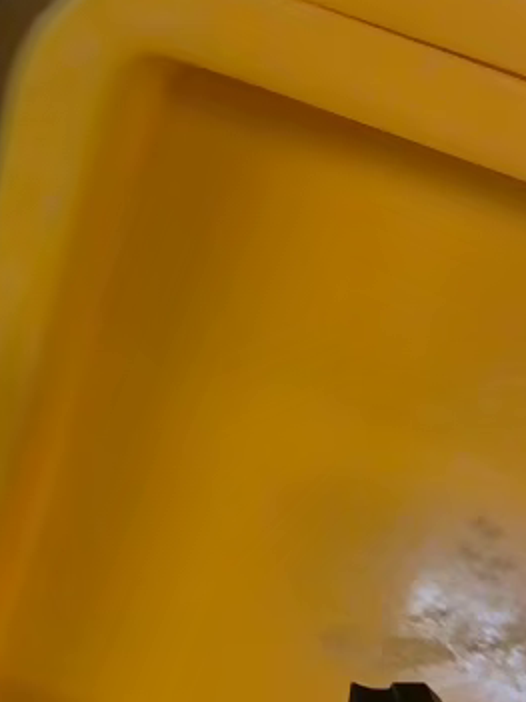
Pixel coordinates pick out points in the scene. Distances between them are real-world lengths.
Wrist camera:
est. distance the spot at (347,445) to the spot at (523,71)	5.0 inches.
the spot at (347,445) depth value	9.2 inches.
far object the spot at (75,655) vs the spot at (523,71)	The spot at (75,655).
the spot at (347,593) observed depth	10.1 inches.
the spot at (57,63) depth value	5.1 inches.
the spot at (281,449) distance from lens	9.3 inches.
